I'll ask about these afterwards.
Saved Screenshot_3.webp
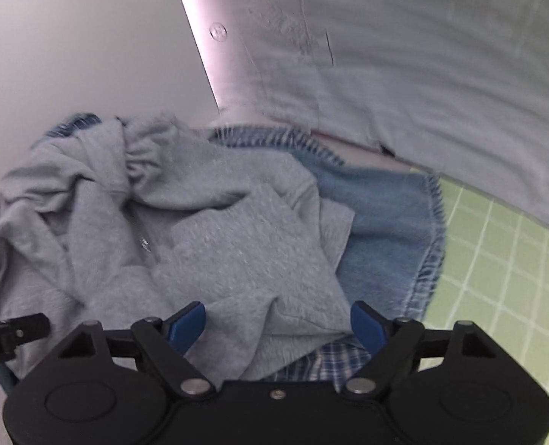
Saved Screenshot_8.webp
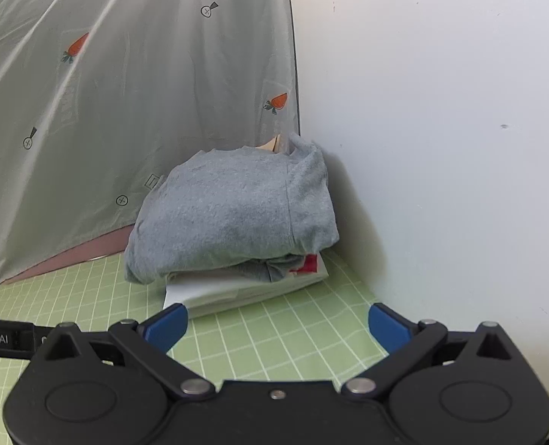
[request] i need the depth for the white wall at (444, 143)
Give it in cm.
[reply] about 24.0 centimetres
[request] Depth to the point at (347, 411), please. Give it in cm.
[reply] about 4.5 centimetres
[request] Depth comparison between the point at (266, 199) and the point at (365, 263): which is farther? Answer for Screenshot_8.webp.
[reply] the point at (365, 263)
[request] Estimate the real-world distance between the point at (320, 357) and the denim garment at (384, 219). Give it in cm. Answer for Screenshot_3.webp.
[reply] about 13.5 centimetres
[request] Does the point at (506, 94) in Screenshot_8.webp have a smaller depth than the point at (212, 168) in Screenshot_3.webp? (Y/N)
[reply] Y
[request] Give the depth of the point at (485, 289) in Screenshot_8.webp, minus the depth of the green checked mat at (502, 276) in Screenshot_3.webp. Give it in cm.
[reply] 3.4 centimetres
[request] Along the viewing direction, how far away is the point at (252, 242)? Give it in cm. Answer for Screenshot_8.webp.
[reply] about 36.4 centimetres
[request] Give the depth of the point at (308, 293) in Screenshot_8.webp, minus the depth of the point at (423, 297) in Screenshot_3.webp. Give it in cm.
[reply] 29.0 centimetres
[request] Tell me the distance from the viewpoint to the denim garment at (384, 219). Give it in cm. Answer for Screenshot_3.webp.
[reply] about 24.2 centimetres
